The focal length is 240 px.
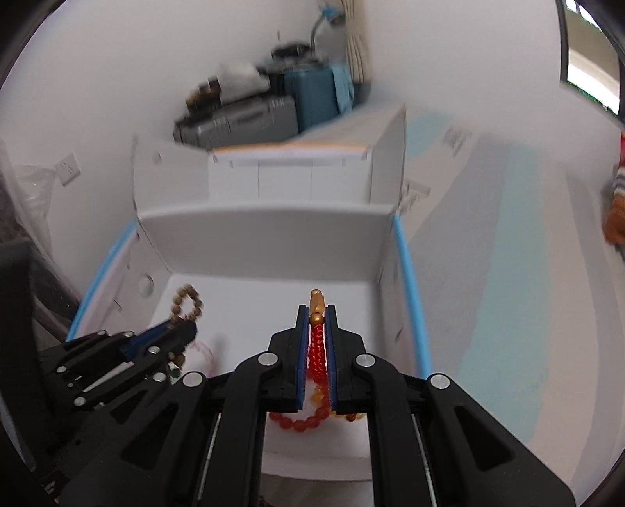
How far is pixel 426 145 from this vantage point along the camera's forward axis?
0.712 m

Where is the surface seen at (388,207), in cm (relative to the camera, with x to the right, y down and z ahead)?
(7.3, -4.9, 24.3)

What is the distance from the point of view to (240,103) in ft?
2.392

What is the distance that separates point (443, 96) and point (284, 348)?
1248 mm

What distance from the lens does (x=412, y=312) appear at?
0.162 m

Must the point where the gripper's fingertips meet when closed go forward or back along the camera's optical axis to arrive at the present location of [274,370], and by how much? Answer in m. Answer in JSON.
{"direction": "back", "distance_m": 0.055}

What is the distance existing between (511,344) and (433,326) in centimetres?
12.5

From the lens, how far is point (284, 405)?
0.066 meters

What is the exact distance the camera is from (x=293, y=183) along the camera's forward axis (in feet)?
1.511

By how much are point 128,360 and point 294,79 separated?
3.361ft

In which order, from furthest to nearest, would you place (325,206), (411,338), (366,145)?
(366,145) > (325,206) > (411,338)

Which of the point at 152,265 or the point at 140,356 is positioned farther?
the point at 152,265

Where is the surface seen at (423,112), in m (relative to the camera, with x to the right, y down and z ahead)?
(0.487, -0.664, 0.908)

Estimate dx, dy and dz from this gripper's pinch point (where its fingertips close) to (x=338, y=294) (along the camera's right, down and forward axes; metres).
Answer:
(0.024, 0.016, 0.183)

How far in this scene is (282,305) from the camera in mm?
303

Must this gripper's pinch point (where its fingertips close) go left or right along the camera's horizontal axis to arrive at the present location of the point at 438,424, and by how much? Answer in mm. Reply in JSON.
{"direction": "right", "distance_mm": 34}

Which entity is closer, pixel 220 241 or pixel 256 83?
pixel 220 241

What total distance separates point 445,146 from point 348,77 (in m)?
0.594

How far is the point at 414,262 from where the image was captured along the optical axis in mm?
345

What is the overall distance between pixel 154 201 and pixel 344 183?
343 millimetres

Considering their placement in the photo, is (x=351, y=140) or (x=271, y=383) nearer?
(x=271, y=383)

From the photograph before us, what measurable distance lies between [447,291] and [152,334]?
0.341 meters

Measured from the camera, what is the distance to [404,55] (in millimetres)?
818

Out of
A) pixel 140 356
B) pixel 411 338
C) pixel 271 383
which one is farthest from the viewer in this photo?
pixel 411 338

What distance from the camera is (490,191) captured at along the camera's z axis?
20.22 inches

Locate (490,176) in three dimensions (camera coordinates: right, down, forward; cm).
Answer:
(52.6, -23.8, 57.1)

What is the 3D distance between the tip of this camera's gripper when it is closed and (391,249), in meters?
0.141
